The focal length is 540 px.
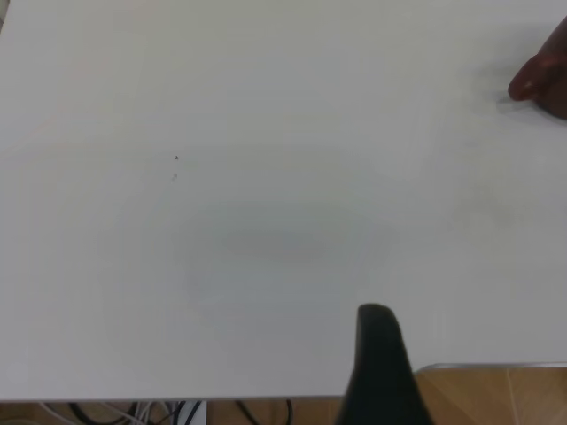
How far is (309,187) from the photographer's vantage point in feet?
1.753

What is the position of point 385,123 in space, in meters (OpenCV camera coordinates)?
(0.100, -0.100, 0.567)

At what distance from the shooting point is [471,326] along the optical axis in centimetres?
47.0

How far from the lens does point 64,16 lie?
642mm

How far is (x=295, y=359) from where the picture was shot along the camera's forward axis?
0.459 meters

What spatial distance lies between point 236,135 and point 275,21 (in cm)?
16.3

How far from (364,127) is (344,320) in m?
0.469

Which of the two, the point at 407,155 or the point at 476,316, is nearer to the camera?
the point at 476,316

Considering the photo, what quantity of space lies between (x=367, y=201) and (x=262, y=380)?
19.5 centimetres

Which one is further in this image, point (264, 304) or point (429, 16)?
point (429, 16)

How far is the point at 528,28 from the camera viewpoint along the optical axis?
62.2cm

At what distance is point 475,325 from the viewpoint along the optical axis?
1.544ft

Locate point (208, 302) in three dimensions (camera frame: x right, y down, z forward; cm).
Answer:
(-7.2, 7.4, 48.3)

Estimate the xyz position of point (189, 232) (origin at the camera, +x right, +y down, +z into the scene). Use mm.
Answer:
(-95, 13, 514)

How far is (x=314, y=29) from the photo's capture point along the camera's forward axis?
24.68 inches

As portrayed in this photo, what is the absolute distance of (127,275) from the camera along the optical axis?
0.495m

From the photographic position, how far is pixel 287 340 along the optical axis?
46.7cm

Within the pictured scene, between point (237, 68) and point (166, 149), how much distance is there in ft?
0.416

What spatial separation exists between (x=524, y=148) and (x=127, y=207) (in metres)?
0.398

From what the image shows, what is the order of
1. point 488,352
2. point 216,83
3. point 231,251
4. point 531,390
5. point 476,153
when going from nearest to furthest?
point 488,352 → point 231,251 → point 476,153 → point 216,83 → point 531,390

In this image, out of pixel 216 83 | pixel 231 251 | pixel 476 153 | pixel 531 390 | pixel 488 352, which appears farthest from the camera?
pixel 531 390

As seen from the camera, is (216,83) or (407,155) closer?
(407,155)

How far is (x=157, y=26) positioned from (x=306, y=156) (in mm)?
248
